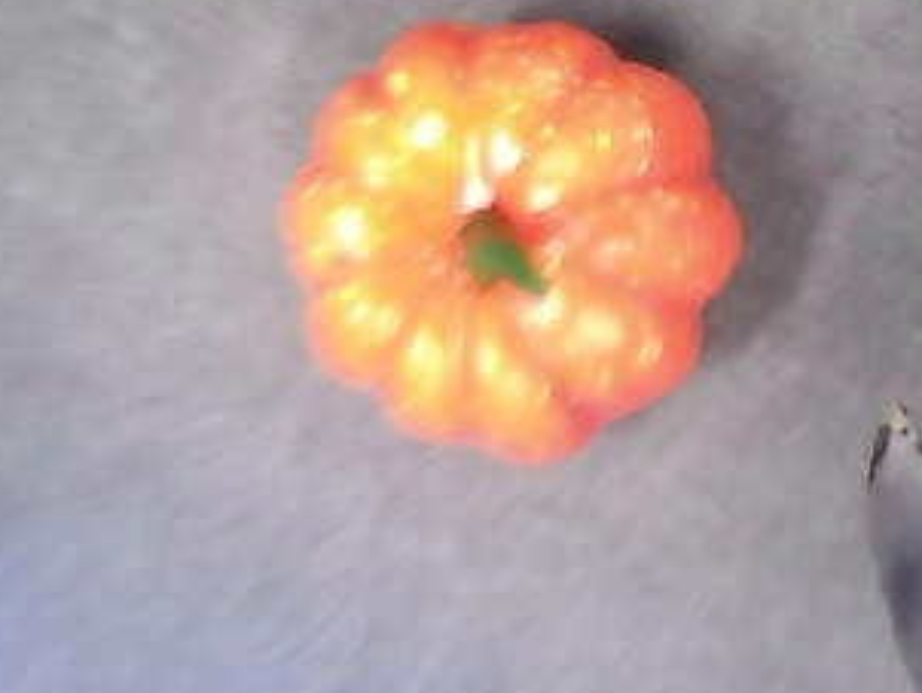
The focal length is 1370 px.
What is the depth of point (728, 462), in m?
0.276
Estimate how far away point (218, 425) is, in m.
0.302
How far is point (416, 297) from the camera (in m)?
0.255
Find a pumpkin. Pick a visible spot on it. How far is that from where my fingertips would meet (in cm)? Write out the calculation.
Where the fingertips would meet: pixel (392, 462), depth ≈ 13.4 cm
Pumpkin: pixel (514, 233), depth ≈ 25.0 cm
Forward = object depth - fingertip depth = 25.0 - 13.4 = 11.6 cm
Right of the fingertips ≈ 2.2 cm
Down from the fingertips ≈ -1.9 cm
Distance = √(forward² + right² + down²) = √(11.6² + 2.2² + (-1.9)²) = 12.0 cm
